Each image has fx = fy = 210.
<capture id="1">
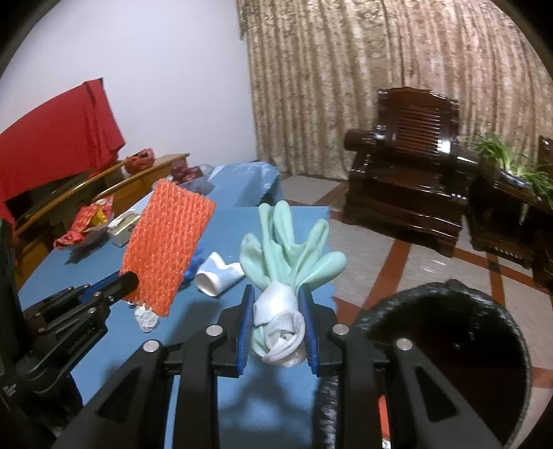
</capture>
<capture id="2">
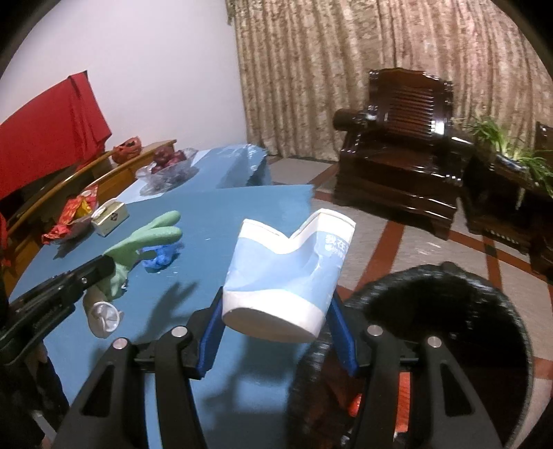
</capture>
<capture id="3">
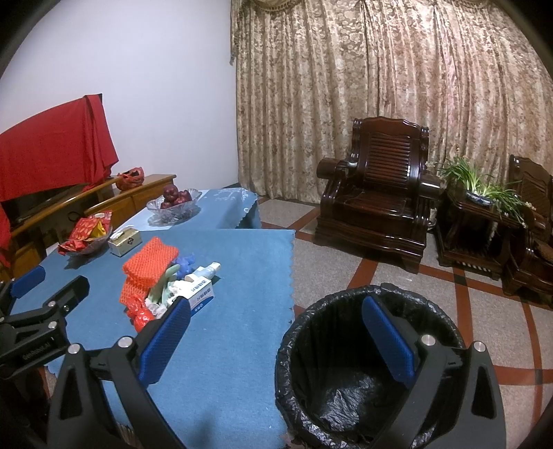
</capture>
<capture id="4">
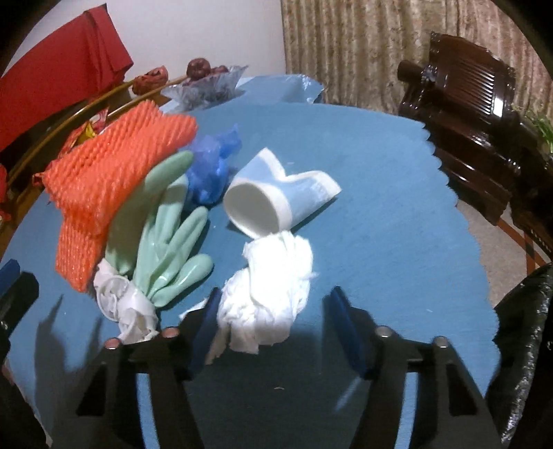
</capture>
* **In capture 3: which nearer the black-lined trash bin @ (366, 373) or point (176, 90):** The black-lined trash bin @ (366, 373)
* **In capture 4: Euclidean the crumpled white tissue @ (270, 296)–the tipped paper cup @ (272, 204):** 5.6 centimeters
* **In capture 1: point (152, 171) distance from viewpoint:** 127.3 centimeters
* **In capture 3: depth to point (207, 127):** 215.8 centimeters
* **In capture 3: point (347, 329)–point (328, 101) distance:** 215.2 centimeters
